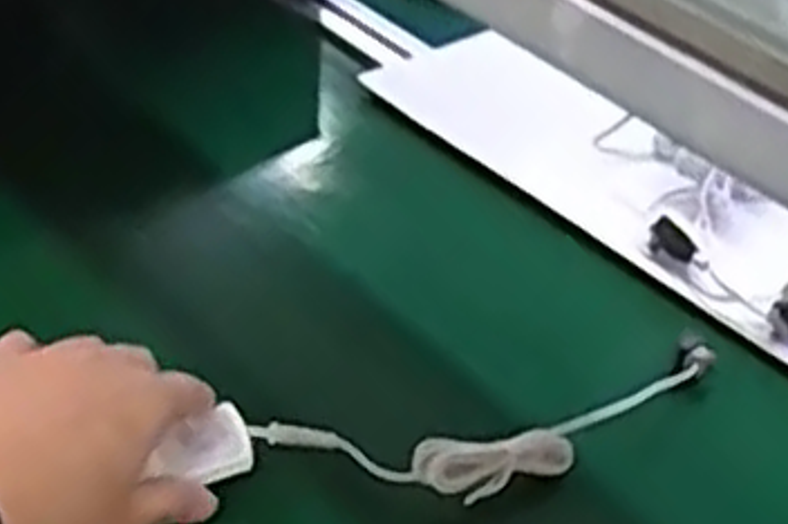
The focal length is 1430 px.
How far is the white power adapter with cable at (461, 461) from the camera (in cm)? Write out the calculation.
Endpoints: (151, 458), (698, 380)
Actual span: about 25.0 cm
Span in the image = sqrt((698 - 151)^2 + (458 - 380)^2) = 553 px
Depth = focal length * actual span / span in the image = 1430 * 25.0 / 553 = 64.6 cm
